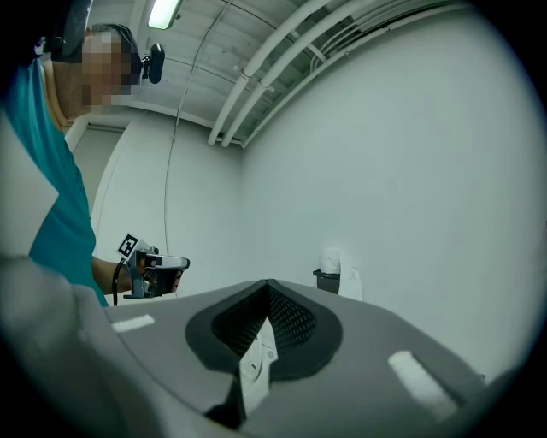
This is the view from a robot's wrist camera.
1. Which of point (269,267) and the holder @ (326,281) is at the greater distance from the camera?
point (269,267)
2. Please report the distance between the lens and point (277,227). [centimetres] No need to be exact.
96
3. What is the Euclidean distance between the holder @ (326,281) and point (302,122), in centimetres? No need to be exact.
110
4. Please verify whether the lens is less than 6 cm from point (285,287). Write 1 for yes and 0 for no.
0
